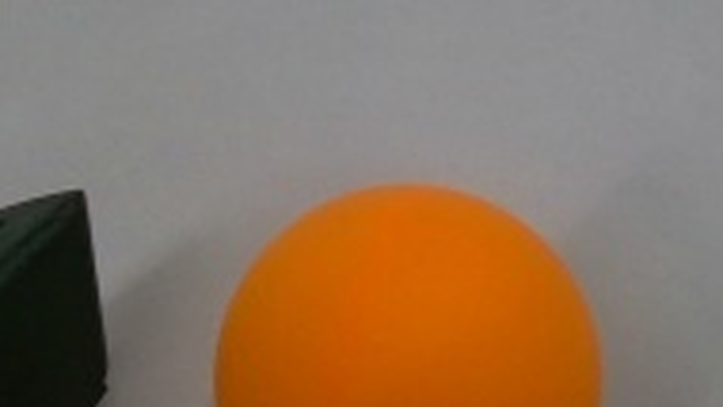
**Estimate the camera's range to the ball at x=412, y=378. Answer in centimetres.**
Roughly 7.3 cm.

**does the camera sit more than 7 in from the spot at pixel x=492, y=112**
No

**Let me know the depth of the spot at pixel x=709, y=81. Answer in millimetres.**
Depth: 139 mm.

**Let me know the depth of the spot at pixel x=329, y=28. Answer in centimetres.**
I'd say 13.4 cm.

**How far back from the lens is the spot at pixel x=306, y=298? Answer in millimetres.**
Maybe 77 mm.

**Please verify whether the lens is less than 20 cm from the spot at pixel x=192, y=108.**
Yes

